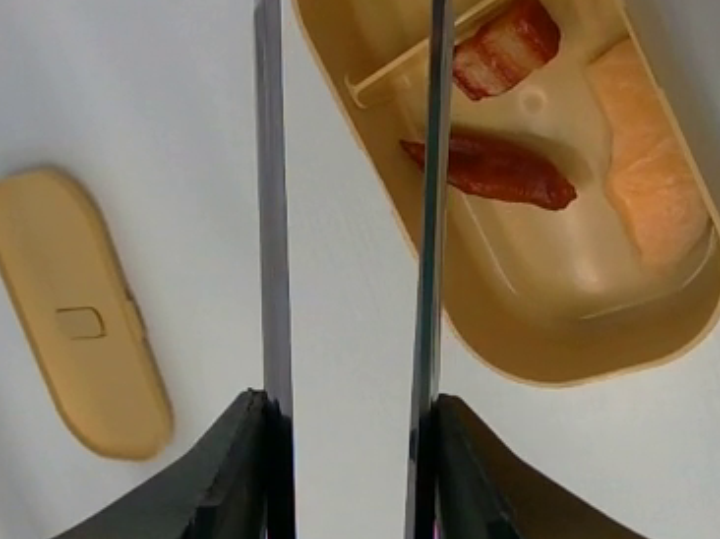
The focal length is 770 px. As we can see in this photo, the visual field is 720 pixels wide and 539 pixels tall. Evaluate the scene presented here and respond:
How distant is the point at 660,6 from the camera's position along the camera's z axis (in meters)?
0.252

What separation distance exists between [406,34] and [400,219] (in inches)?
2.84

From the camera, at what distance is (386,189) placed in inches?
10.99

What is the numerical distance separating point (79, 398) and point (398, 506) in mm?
231

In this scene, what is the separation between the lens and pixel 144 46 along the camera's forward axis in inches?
14.50

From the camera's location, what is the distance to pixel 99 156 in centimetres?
41.2

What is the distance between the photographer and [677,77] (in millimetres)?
248

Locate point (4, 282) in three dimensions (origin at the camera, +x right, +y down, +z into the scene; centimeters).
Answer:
(-22.4, 0.8, 48.4)

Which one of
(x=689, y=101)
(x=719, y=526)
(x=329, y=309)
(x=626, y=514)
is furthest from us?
(x=329, y=309)

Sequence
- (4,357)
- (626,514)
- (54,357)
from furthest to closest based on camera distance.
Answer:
(4,357), (54,357), (626,514)

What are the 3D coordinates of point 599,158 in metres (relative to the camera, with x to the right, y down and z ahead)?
(0.084, -0.039, 0.273)

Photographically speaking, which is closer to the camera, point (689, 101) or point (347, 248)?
point (689, 101)

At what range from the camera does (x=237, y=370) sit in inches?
16.45

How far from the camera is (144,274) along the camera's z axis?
42.8cm

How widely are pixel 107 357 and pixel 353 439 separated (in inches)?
6.71

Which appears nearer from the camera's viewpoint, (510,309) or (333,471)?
(510,309)

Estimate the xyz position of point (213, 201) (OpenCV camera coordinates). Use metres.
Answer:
(-0.072, -0.033, 0.381)

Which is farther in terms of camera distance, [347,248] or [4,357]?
[4,357]

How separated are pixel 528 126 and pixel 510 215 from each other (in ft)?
0.116

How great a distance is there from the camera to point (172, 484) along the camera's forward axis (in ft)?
0.320

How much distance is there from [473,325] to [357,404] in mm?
111

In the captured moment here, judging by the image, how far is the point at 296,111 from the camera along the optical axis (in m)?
0.337

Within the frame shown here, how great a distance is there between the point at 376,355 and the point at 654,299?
134 mm
